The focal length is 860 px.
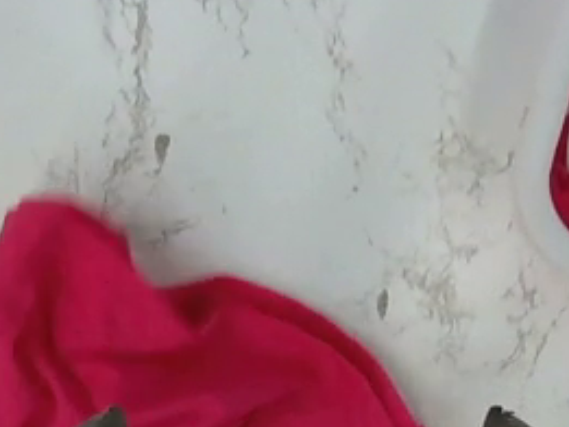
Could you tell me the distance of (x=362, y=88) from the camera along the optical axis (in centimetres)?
42.8

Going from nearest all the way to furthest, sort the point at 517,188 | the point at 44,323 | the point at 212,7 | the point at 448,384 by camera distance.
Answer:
the point at 517,188
the point at 44,323
the point at 448,384
the point at 212,7

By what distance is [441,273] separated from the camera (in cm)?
41.1

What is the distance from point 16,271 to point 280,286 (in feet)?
0.388

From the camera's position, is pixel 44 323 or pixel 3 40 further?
pixel 3 40

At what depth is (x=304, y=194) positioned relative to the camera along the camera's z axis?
0.414 meters

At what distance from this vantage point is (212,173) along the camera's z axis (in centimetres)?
41.3

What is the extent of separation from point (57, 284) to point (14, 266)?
2.0 cm

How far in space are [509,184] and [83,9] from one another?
0.223 metres

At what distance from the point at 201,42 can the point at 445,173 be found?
13.5 centimetres

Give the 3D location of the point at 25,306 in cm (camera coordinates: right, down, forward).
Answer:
(-11.1, 4.0, 36.8)

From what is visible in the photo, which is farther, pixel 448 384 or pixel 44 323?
pixel 448 384

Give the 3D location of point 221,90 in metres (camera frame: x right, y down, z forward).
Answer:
(-0.030, -0.058, 0.422)

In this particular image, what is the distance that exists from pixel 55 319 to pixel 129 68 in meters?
0.127

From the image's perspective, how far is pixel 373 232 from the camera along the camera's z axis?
0.413 m

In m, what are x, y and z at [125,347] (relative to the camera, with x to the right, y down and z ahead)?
(-0.069, 0.058, 0.367)

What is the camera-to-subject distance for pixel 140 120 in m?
0.416

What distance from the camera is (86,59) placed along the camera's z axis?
16.55 inches

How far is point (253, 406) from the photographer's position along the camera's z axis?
1.214 ft

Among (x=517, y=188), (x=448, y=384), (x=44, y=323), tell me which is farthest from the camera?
(x=448, y=384)

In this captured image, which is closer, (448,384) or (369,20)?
(448,384)

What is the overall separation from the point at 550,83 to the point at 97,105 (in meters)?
0.209

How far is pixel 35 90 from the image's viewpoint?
0.415 metres
